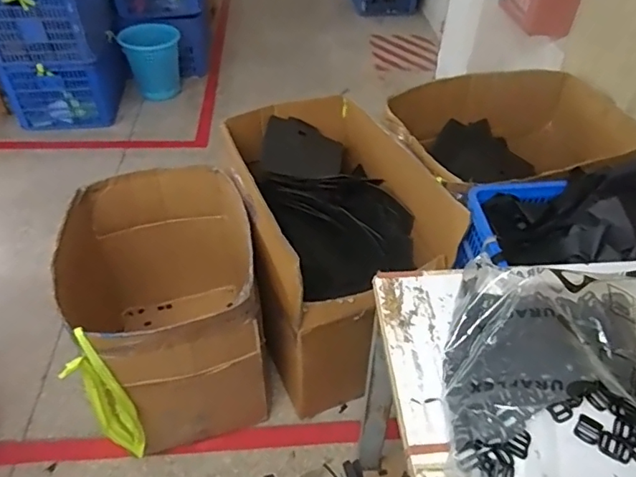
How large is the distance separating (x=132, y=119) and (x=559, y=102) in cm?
178.3

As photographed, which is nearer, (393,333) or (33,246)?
(393,333)

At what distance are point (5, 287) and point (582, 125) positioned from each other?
5.917 feet

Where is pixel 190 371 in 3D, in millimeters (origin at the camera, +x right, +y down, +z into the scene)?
(-266, 279, 1078)

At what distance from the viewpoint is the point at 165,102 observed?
99.04 inches

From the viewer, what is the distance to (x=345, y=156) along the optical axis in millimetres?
1495

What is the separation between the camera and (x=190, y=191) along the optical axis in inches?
53.86

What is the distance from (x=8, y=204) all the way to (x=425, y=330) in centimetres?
176.5

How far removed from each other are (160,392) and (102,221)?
1.577 feet

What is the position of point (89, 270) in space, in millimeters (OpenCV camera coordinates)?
(-605, 87, 1384)

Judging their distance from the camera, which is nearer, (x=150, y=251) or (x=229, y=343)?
(x=229, y=343)

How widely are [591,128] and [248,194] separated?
1044 mm

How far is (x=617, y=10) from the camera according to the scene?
1504mm

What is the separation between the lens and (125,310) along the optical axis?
5.007ft

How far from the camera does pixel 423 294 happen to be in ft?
2.379

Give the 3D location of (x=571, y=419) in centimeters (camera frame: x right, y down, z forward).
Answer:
(29.7, 21.3, 58.7)

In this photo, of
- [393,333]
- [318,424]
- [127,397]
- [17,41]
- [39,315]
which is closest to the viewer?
[393,333]

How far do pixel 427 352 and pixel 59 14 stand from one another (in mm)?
1955

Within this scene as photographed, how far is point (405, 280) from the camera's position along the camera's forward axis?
740mm

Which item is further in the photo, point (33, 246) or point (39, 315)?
point (33, 246)

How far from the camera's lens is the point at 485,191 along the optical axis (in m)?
1.114

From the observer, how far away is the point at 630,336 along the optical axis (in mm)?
639

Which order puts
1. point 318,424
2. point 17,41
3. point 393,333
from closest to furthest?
point 393,333 < point 318,424 < point 17,41
